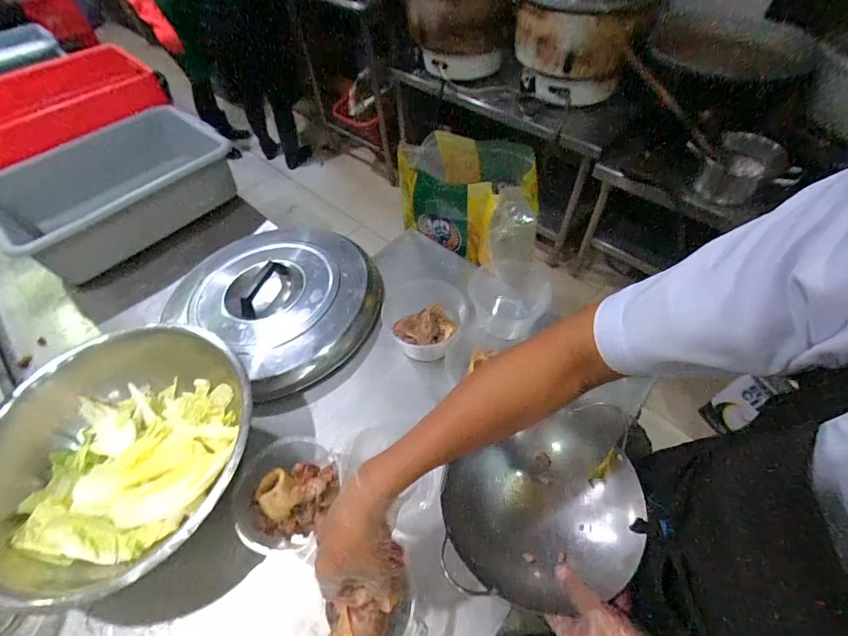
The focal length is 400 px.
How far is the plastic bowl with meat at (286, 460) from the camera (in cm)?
56.3
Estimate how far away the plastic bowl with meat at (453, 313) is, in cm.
70.2
